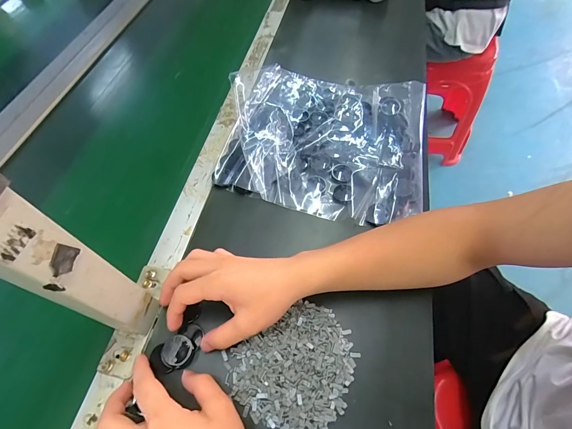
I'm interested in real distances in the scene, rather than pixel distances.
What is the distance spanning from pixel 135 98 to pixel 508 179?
1921mm

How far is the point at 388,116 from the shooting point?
50.2cm

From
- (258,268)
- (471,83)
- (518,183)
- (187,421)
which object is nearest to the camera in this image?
(187,421)

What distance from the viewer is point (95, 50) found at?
120.0 centimetres

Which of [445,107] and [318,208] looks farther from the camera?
[445,107]

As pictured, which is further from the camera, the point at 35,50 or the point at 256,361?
the point at 35,50

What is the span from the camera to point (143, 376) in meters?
0.291

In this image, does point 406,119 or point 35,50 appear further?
point 35,50

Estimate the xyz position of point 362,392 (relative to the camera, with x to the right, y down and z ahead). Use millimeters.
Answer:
(78, 182, 324)

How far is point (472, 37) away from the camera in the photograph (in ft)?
2.981

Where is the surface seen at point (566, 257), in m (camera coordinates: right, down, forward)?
(0.260, 0.040, 0.292)

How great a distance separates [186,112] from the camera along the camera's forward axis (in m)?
1.923

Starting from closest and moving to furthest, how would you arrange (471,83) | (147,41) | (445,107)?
1. (471,83)
2. (445,107)
3. (147,41)

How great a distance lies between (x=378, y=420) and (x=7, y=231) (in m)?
0.343

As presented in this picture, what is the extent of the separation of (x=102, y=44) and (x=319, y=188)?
1214 mm

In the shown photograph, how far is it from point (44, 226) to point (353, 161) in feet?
1.218

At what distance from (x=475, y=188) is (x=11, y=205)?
140.1 centimetres

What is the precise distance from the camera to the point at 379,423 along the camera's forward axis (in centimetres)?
31.0

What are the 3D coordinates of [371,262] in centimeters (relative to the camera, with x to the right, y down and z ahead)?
(8.9, 5.0, 33.0)

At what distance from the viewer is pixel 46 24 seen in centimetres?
163.8

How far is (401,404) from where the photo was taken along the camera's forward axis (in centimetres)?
32.1

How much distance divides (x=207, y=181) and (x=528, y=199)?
0.389 m

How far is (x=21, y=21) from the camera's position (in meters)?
1.570
